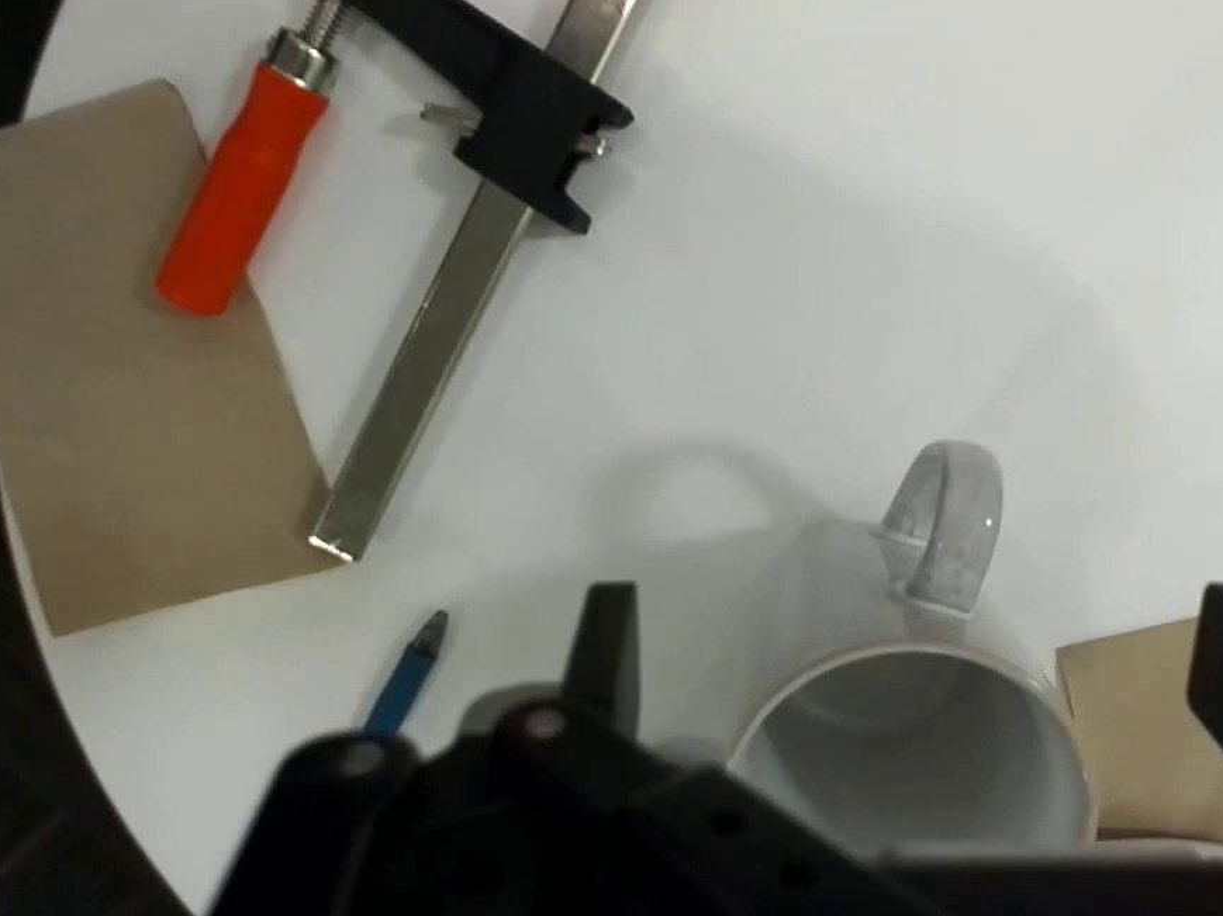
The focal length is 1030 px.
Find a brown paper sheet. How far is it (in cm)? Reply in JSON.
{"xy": [131, 393], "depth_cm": 34.2}
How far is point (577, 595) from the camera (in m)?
0.362
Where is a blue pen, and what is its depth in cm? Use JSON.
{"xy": [413, 667], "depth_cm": 35.8}
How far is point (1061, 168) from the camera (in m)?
0.328
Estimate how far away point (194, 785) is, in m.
0.381
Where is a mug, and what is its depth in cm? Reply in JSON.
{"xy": [895, 735], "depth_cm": 34.8}
